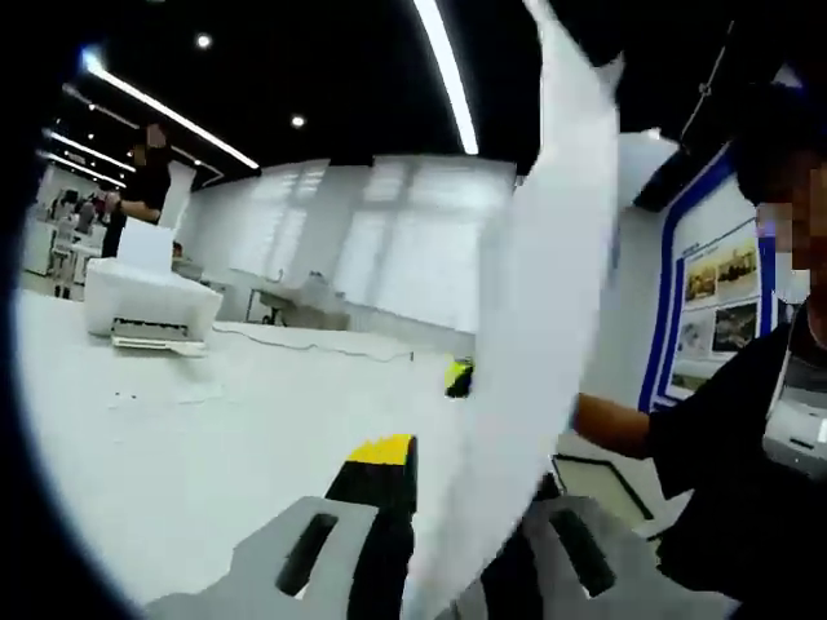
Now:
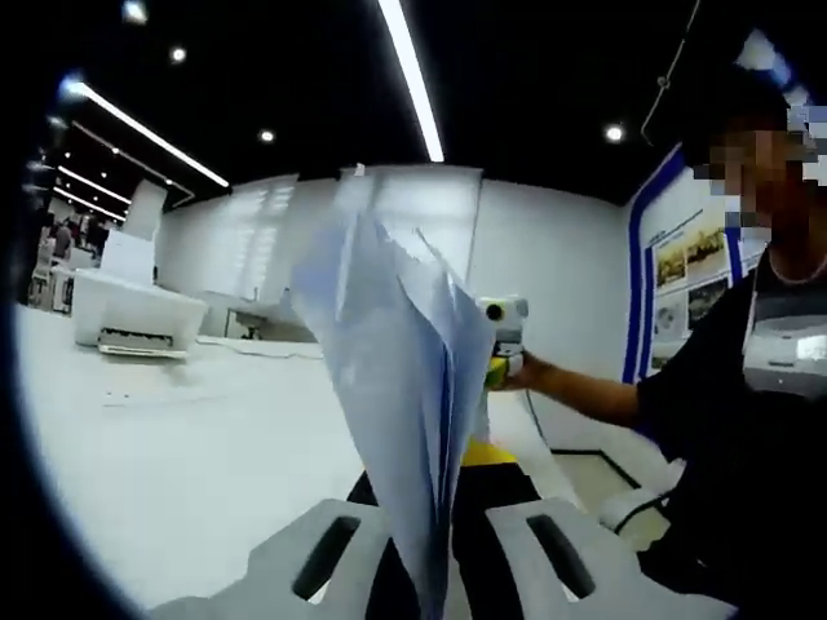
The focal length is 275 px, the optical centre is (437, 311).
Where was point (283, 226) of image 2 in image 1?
[312, 210]
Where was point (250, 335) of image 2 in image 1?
[272, 316]
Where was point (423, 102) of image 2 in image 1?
[458, 94]
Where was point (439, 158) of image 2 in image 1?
[474, 151]
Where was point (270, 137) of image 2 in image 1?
[301, 122]
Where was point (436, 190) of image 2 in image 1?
[469, 183]
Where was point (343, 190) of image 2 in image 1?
[375, 178]
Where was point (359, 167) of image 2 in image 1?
[393, 156]
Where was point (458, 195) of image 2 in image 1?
[491, 189]
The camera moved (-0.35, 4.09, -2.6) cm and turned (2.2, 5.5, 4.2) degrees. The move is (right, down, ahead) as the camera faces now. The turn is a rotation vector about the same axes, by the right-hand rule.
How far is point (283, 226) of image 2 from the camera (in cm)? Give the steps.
Same point in image 1: (312, 210)
Lens distortion: too large to triangulate
Estimated depth ≈ 294.9 cm
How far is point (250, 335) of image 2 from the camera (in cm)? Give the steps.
Same point in image 1: (272, 316)
Lens distortion: too large to triangulate
Estimated depth ≈ 248.7 cm
